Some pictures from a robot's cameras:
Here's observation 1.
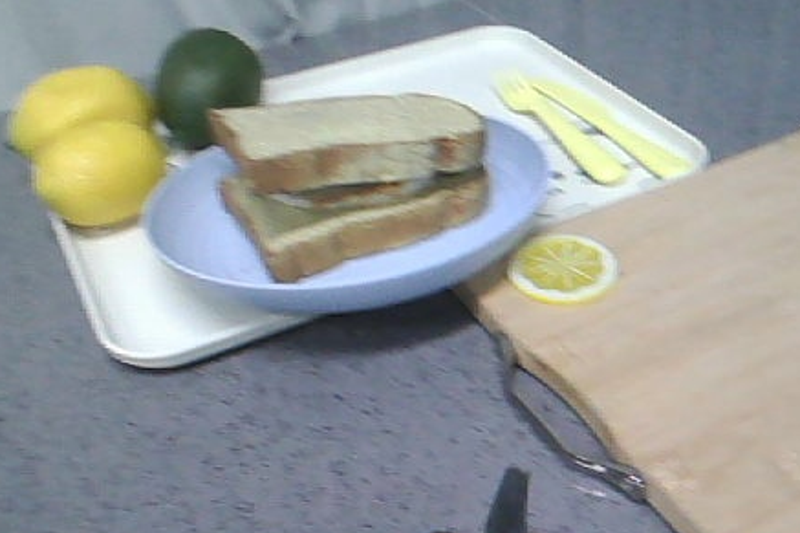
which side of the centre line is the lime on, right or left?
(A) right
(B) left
B
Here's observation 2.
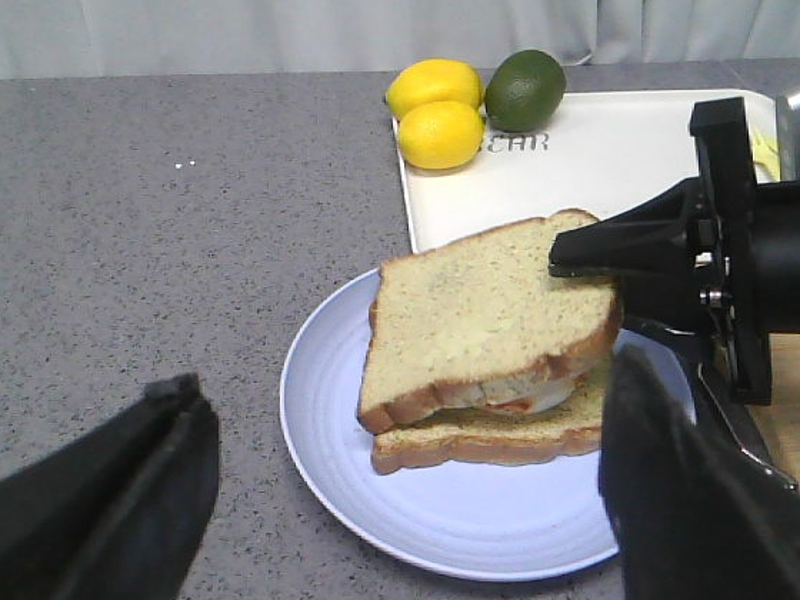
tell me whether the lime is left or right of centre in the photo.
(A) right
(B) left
A
